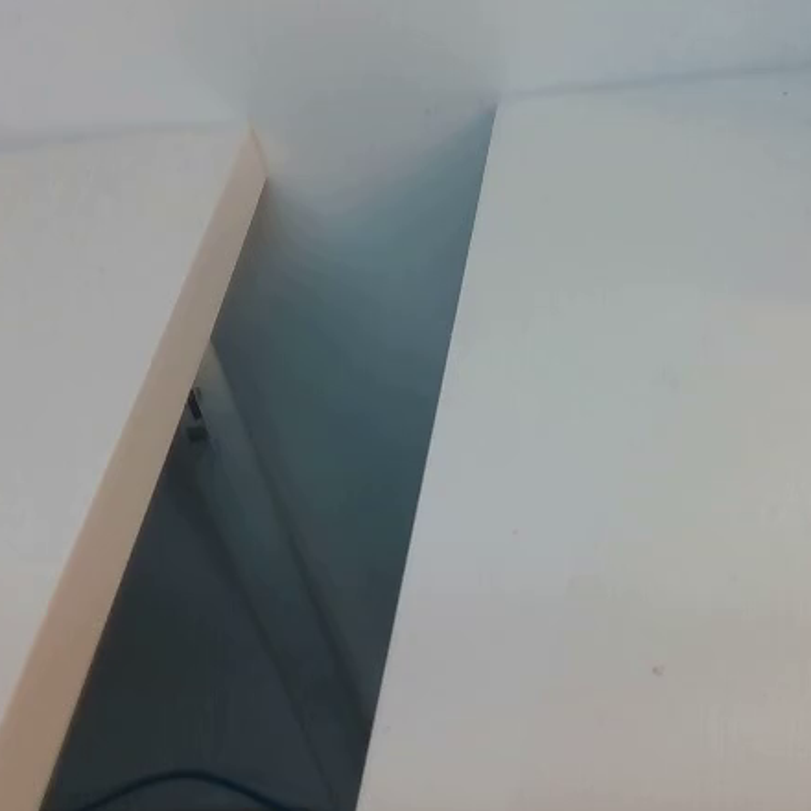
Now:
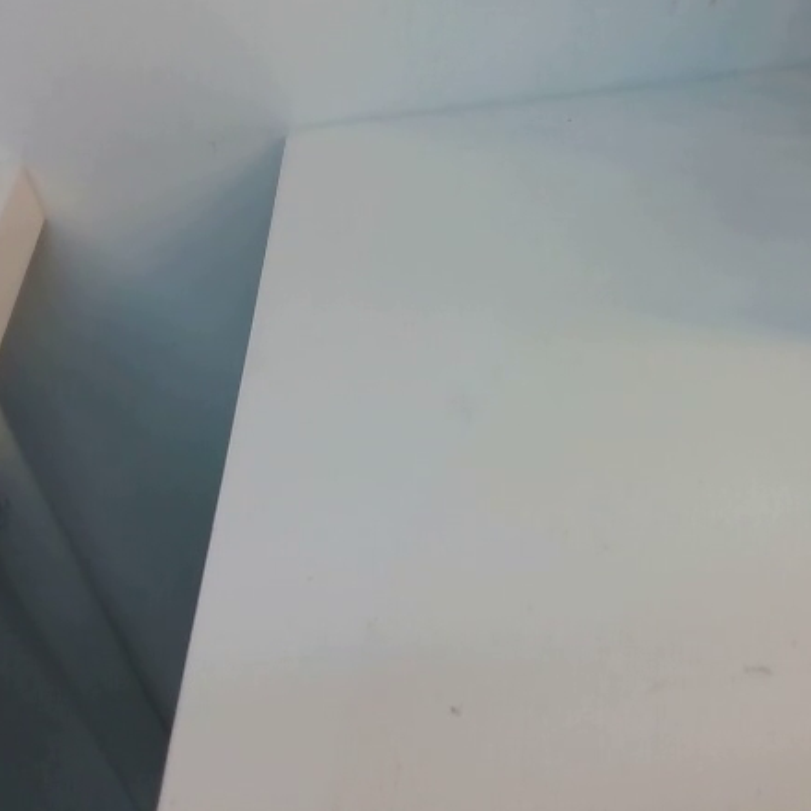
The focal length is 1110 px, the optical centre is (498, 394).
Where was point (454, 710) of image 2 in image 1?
[652, 668]
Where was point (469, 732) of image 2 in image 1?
[667, 690]
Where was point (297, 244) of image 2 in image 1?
[507, 210]
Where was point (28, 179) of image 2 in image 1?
[256, 140]
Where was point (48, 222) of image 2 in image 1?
[269, 182]
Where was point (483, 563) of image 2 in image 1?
[685, 529]
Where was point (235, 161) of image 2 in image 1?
[447, 128]
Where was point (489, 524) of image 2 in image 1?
[691, 492]
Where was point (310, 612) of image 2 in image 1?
[513, 562]
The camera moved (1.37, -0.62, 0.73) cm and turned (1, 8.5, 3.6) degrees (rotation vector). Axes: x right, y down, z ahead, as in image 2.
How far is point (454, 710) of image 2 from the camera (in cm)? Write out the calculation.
Match in image 1: (652, 668)
Lens distortion: small
Corrected for the turn = (652, 668) rotated by (-1, -8.5, -3.6) degrees = (504, 681)
Shift in x = 504 - 454 = 50 px
Pixels from centre = 504 - 498 = 6 px
Depth = (focal length · move right - pixels from centre · move ahead) / shift = (1110 · 1.37 - 6 · 0.73) / 50 = (1520.7 - 4.38) / 50 = 1516.32 / 50 = 30.3 cm
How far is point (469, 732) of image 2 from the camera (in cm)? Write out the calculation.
Match in image 1: (667, 690)
Lens distortion: small
Corrected for the turn = (667, 690) rotated by (-1, -8.5, -3.6) degrees = (520, 701)
Shift in x = 520 - 469 = 51 px
Pixels from centre = 520 - 498 = 22 px
Depth = (focal length · move right - pixels from centre · move ahead) / shift = (1110 · 1.37 - 22 · 0.73) / 51 = (1520.7 - 16.06) / 51 = 1504.64 / 51 = 29.5 cm
